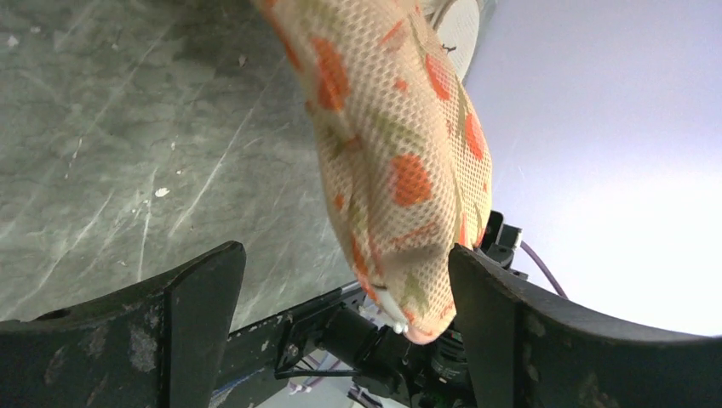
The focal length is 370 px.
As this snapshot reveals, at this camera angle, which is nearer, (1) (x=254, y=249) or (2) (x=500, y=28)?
(1) (x=254, y=249)

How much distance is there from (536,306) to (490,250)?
0.265 meters

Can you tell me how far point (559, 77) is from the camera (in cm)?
62.0

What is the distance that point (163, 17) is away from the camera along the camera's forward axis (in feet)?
0.589

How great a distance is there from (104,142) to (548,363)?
0.205 metres

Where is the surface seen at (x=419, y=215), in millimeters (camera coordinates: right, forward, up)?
(24, 147, -4)

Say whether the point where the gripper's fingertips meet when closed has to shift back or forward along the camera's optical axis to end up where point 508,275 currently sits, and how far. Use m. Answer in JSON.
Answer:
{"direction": "back", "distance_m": 0.043}

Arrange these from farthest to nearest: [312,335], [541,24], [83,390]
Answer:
1. [541,24]
2. [312,335]
3. [83,390]

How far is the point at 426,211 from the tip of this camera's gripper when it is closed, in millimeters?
36

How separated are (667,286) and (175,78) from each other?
701 mm

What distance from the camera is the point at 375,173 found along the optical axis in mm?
144

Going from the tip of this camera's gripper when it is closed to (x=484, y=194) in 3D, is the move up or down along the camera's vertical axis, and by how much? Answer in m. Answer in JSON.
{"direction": "up", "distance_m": 0.024}

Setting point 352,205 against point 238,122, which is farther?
point 238,122

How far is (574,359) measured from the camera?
6.2cm

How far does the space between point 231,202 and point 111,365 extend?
0.678 feet

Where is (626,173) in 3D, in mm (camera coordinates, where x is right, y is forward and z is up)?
(424, 579, 52)

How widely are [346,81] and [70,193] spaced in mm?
145

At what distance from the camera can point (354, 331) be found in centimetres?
46.0

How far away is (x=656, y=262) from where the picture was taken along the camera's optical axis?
1.848 ft

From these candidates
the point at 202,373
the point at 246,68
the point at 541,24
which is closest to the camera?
the point at 202,373

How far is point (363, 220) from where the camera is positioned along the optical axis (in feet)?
0.496

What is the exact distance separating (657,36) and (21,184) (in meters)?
0.769

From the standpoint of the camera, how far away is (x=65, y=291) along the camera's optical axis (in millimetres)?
190

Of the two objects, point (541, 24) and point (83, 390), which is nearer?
point (83, 390)

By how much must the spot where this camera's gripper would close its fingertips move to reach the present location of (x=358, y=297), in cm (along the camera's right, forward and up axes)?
(0.3, 40.3, -11.9)

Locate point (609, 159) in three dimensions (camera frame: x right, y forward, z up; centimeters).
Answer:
(40.4, 59.0, 7.6)

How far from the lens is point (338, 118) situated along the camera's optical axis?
0.460 ft
